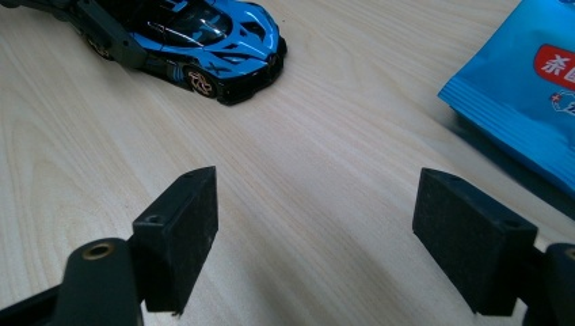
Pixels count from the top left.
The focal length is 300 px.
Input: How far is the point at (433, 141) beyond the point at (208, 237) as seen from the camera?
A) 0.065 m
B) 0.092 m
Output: A
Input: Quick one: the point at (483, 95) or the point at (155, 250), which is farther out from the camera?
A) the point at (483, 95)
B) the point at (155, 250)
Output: A
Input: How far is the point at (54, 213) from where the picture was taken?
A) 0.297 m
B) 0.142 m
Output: B
